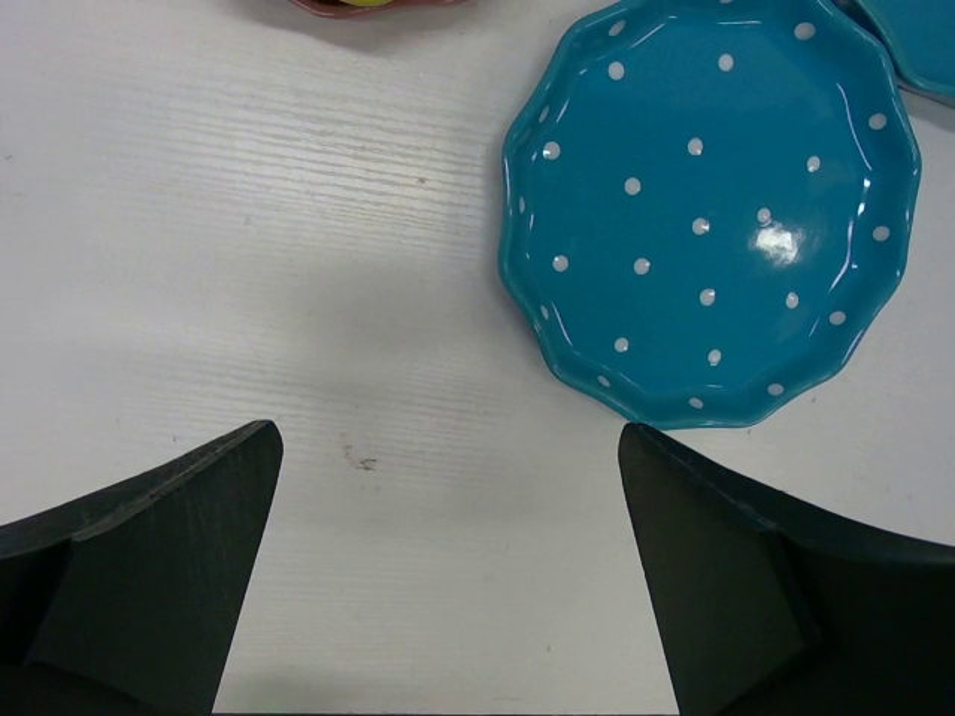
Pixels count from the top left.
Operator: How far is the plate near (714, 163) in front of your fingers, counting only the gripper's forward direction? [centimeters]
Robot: 15.3
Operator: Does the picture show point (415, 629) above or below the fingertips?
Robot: below
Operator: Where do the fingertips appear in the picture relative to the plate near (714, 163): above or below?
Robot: below
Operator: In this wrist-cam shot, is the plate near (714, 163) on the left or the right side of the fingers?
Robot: right
